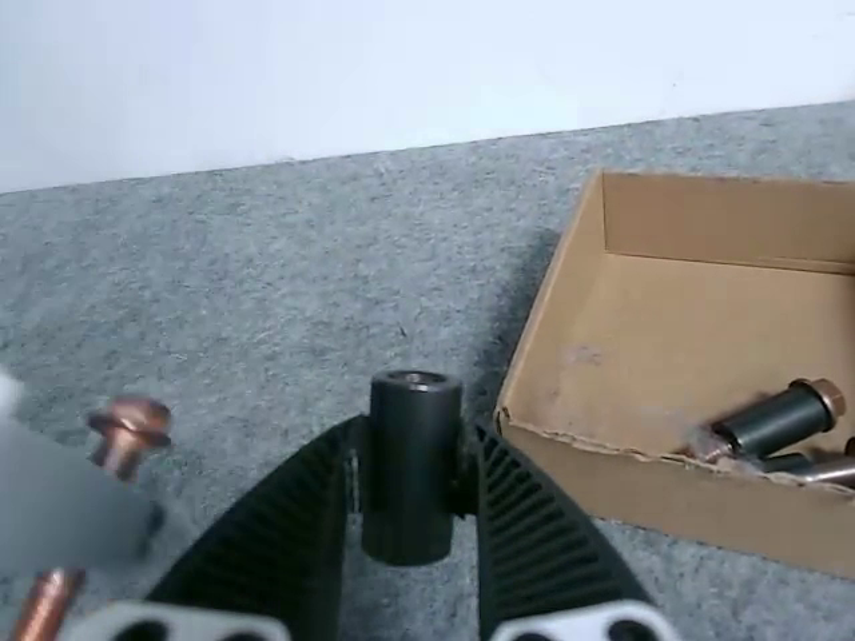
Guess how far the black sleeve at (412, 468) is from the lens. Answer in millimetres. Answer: Depth: 119 millimetres.
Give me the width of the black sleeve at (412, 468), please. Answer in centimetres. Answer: Just about 2.0 centimetres.
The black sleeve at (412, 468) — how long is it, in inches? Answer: I'd say 1.5 inches.
